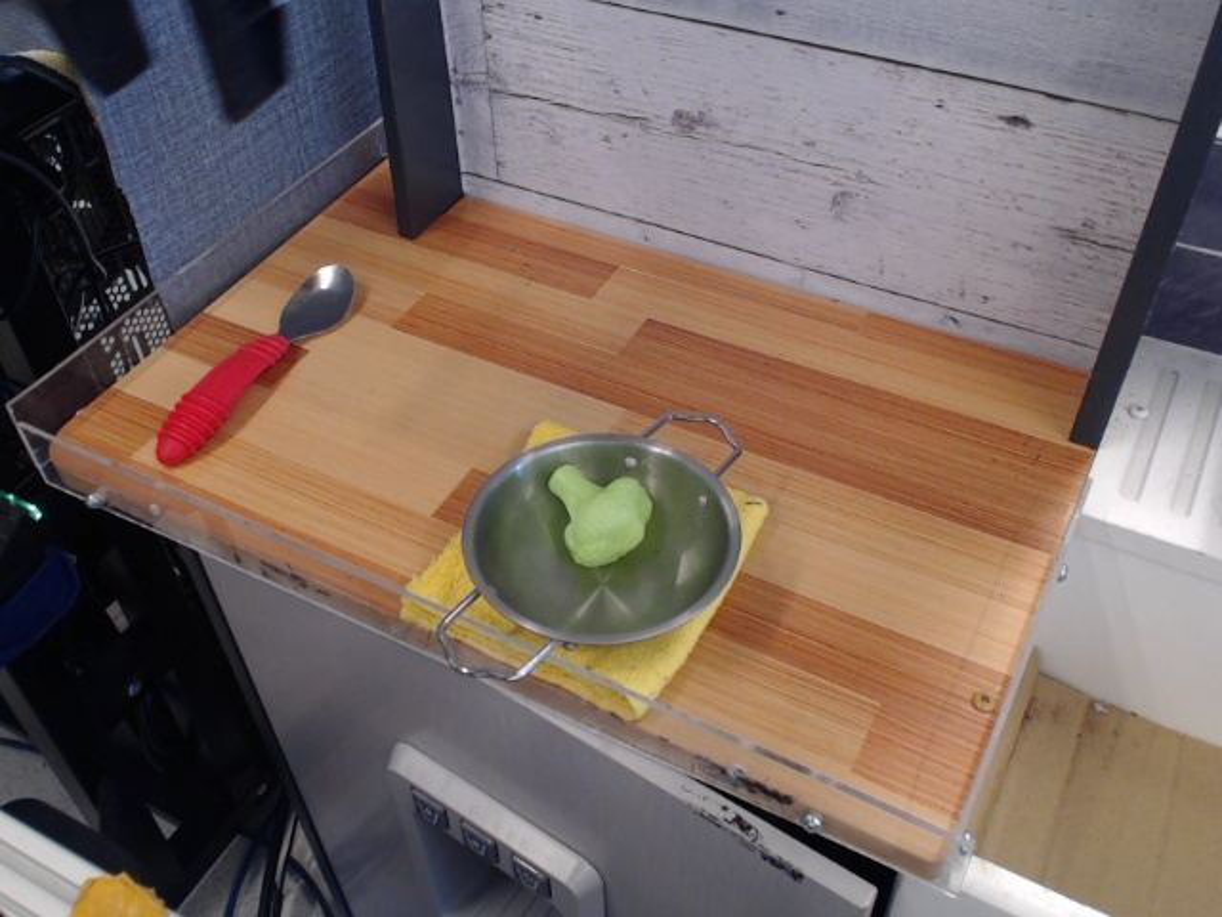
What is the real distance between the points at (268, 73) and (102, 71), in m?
0.06
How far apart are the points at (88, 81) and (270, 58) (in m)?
0.06
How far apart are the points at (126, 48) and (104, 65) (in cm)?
1.1
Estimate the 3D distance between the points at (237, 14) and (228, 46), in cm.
1.0
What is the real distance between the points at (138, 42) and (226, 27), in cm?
7.4
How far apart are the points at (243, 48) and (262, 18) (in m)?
0.02
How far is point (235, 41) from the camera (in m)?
0.34
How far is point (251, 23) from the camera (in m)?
0.35
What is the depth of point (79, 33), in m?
0.37
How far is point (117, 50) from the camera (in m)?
0.38
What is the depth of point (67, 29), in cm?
36.5
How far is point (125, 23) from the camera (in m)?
0.38
